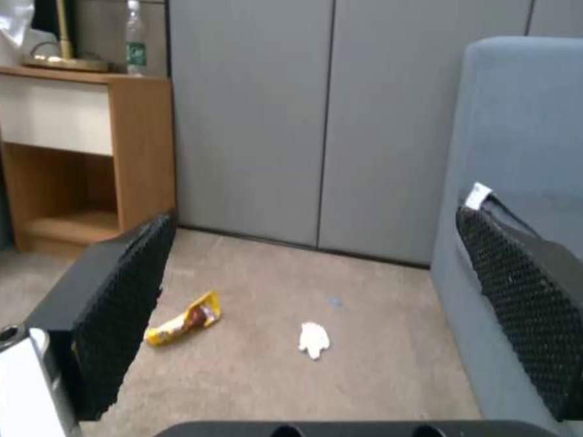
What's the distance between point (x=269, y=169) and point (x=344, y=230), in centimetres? About 31.5 cm.
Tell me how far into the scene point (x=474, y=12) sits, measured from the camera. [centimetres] Depth: 89.7 cm.
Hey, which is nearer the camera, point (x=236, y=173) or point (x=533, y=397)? It's point (x=533, y=397).
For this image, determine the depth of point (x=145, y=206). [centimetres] 106.1 cm or so.
